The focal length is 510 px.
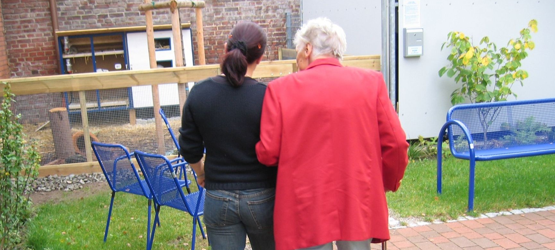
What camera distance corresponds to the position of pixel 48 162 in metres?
5.99

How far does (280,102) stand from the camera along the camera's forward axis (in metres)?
2.10

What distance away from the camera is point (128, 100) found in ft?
19.4

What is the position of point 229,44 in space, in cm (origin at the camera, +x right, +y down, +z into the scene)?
(-20, -34, 220)

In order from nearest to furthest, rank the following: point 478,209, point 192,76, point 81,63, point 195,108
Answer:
point 195,108 → point 478,209 → point 192,76 → point 81,63

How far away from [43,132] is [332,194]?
15.2 feet

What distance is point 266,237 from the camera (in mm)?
2374

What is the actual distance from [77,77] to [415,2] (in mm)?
4133

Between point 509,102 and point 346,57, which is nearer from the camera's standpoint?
point 509,102

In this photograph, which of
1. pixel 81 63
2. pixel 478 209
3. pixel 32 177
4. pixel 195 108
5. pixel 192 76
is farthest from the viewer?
pixel 81 63

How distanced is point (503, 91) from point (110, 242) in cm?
493

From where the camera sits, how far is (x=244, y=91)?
218cm

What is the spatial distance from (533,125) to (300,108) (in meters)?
3.85

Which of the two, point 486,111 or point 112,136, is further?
point 112,136

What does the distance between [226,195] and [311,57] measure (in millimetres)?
706

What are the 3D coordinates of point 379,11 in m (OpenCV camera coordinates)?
(1.29, -1.44, 6.53)

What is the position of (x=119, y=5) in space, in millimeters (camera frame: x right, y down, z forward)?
(-3103, -2347, 10034)

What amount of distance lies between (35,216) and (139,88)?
1917mm

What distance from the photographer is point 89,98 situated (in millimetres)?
5887

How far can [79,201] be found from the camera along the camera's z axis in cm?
531

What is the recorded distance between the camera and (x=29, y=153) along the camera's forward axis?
11.3ft

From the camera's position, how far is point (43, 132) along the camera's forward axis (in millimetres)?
5755

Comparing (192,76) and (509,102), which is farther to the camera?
(192,76)
